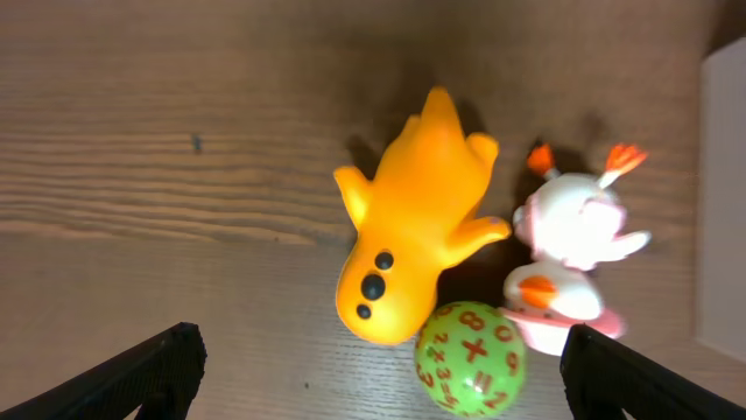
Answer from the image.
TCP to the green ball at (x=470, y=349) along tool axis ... 7.7 centimetres
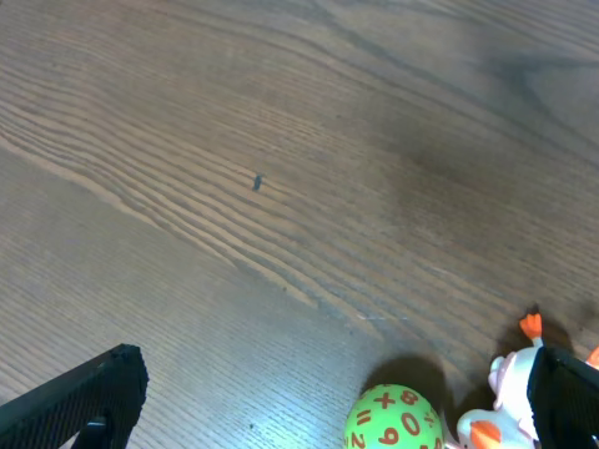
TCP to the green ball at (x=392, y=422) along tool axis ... 10.1 centimetres
